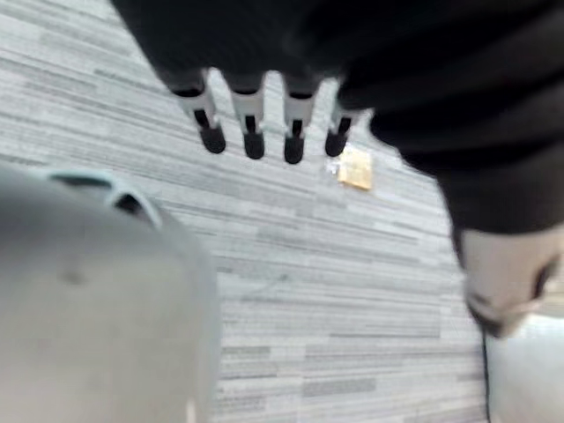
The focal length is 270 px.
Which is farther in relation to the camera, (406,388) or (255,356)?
(406,388)

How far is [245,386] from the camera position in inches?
23.13

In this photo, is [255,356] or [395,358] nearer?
[255,356]

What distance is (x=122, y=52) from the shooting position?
1.905ft

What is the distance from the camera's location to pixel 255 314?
0.618m

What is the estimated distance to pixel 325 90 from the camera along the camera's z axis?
793mm

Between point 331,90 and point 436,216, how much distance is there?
52.9 cm

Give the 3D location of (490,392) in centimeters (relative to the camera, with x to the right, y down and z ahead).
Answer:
(66.1, 56.3, 87.7)

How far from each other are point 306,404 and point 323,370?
0.271 ft

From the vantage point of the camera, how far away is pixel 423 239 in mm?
854

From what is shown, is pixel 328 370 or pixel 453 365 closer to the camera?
pixel 328 370

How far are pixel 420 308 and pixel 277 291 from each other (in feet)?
1.503

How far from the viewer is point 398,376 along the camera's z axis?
0.729m

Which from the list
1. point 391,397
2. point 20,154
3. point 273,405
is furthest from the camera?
point 391,397

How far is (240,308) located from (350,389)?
0.350 m

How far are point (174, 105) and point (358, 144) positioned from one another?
1.681 ft

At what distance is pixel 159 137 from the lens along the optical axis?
0.587 metres

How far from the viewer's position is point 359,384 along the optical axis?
68.2cm

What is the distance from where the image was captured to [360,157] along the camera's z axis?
799 millimetres

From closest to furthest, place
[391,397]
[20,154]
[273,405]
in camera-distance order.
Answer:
1. [20,154]
2. [273,405]
3. [391,397]

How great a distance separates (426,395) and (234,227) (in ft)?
2.326

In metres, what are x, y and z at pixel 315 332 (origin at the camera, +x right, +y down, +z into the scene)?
(0.066, 0.279, 0.666)

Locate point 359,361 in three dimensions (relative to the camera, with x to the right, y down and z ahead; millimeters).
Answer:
(182, 364, 694)
